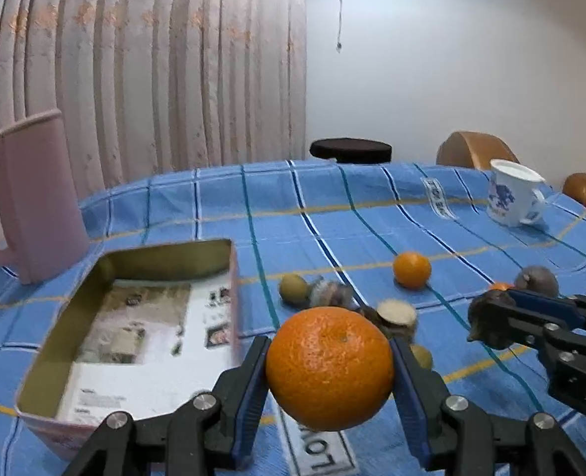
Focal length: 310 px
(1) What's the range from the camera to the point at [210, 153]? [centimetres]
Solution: Roughly 155.3cm.
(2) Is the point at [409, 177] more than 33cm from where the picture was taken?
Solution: Yes.
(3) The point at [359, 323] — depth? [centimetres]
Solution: Roughly 10.3cm.
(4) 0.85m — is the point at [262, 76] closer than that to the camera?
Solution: No.
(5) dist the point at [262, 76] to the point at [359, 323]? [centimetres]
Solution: Roughly 217.2cm.
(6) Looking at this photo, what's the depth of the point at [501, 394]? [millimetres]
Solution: Roughly 154mm.
